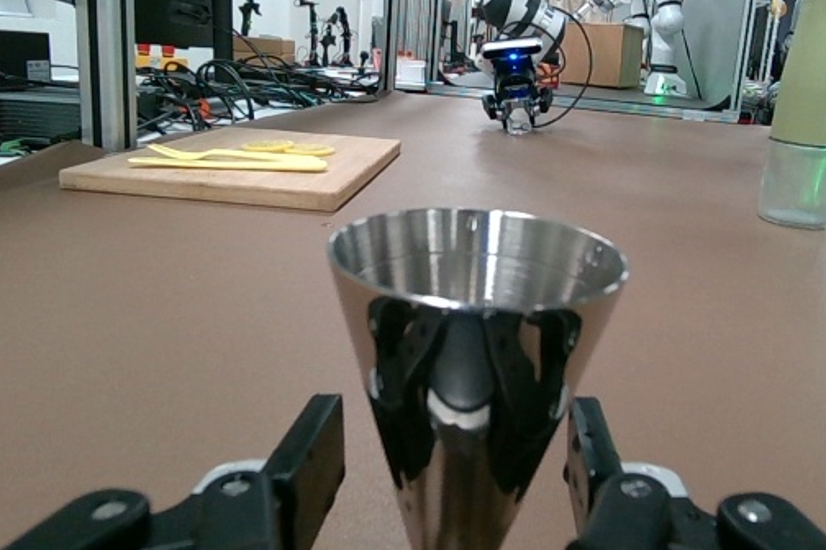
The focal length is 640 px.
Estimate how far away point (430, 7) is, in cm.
240.0
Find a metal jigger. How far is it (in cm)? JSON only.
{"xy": [477, 310], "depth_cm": 7.8}
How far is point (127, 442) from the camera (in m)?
0.224
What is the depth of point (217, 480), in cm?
11.4
